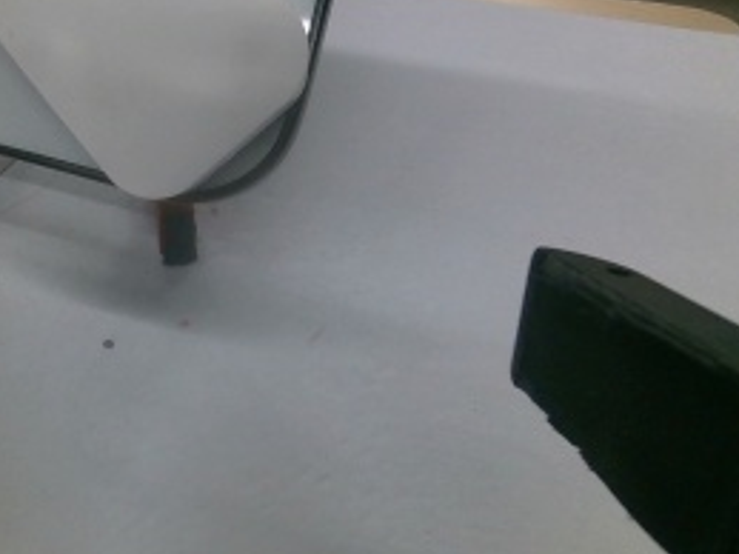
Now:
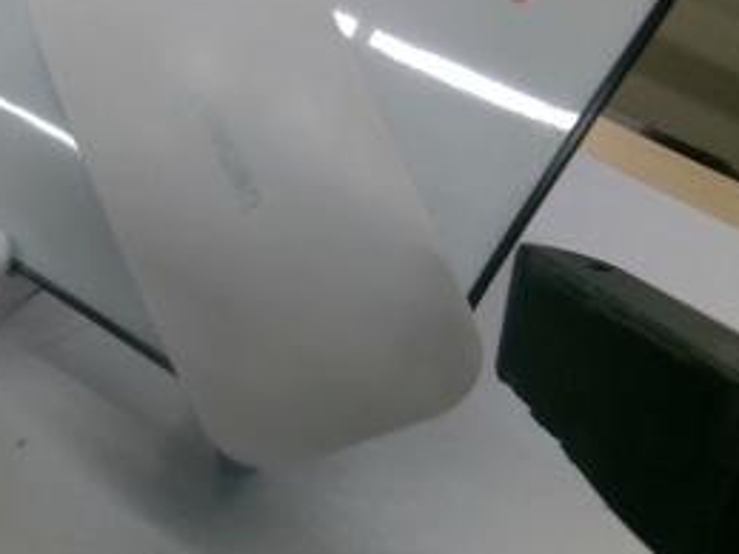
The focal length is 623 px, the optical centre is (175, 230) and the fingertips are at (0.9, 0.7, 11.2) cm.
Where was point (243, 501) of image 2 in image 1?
[190, 280]
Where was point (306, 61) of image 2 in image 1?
out of view
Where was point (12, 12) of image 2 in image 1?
out of view
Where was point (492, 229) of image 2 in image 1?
out of view
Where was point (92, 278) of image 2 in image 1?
[19, 124]
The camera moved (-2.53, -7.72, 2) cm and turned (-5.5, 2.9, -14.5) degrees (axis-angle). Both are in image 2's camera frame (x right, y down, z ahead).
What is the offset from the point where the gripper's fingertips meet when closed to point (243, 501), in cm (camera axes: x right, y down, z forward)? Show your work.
In image 1: (190, 280)
Lens distortion: small
With the camera's turn undone = (190, 280) rotated by (5.5, -2.9, 14.5) degrees = (153, 219)
Disparity in y = 219 - 501 = -282 px
Pixels from centre = 219 - 230 = -11 px
Depth = (focal length × move down - pixels from centre × move ahead) / disparity = (623 × (-7.72) - (-11) × 2) / (-282) = (-4809.56 - (-22)) / (-282) = -4787.56 / (-282) = 17.0 cm
Right of the camera = (x - centre x) × depth / focal length = (243 - 175) × 17.0 / 623 = 1.9 cm
Down from the camera = (y - centre y) × depth / focal length = (501 - 230) × 17.0 / 623 = 7.4 cm
From the fingertips = (right, down, depth) - fingertips = (1.9, 7.4, 17.0) - (0.9, 0.7, 11.2) = (1.0, 6.7, 5.8) cm
Would closing now pinch that exact spot? no
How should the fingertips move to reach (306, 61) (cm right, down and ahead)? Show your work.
In image 1: out of view, so can't triangulate
Estimated depth ≈ 13.5 cm
Right of the camera = (x - centre x) × depth / focal length = (306 - 175) × 13.5 / 623 = 2.8 cm
Down from the camera = (y - centre y) × depth / focal length = (61 - 230) × 13.5 / 623 = -3.7 cm
From the fingertips = (right, down, depth) - fingertips = (2.8, -3.7, 13.5) - (0.9, 0.7, 11.2) = (1.9, -4.4, 2.3) cm
Would closing now pinch that exact spot? no
